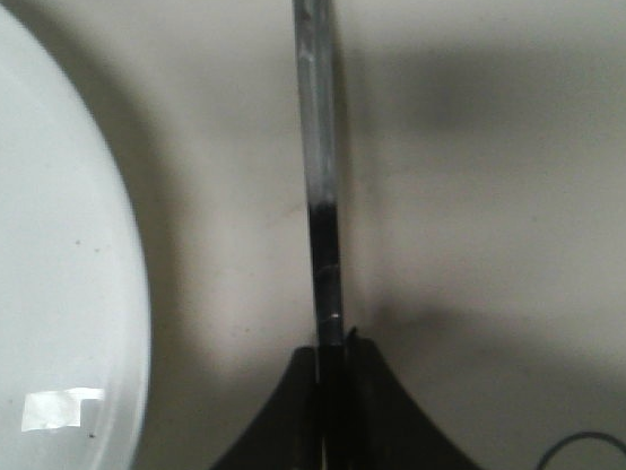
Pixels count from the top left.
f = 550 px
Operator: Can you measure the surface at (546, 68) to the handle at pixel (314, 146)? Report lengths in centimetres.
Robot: Around 5.8cm, point to point.
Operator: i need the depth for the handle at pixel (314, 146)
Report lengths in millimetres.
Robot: About 131mm.
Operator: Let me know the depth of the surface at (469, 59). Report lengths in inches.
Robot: The surface at (469, 59) sits about 5.2in away.
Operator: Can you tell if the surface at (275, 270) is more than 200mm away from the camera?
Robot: no
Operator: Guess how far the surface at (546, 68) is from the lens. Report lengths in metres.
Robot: 0.131m from the camera.
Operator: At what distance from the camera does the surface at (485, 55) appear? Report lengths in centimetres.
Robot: Roughly 13.2cm.
